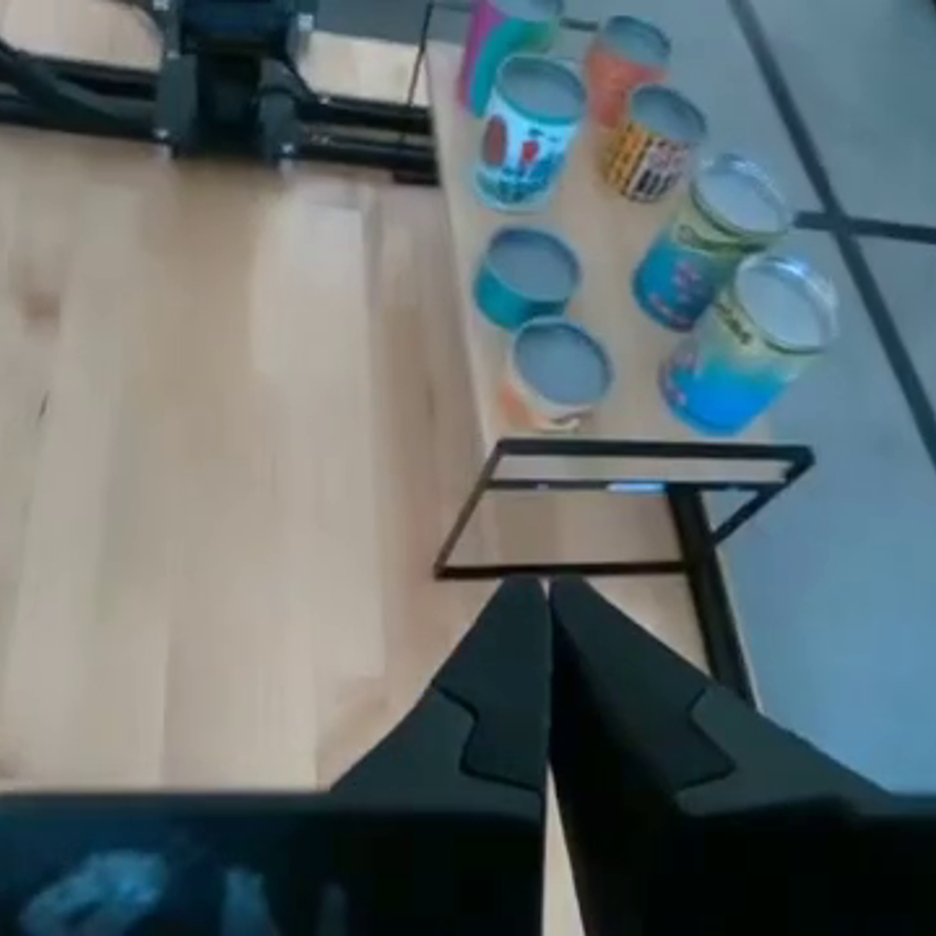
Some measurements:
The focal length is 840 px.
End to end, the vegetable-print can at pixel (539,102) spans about 100 mm.
